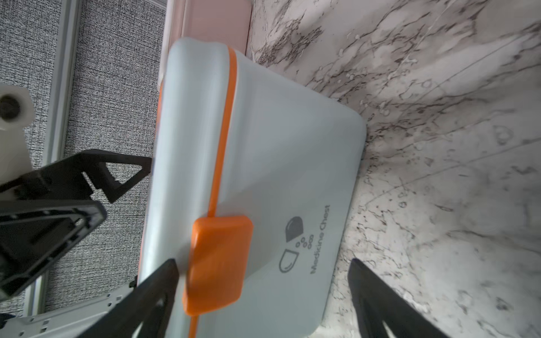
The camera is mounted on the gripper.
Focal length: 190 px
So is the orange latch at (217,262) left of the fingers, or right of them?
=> left
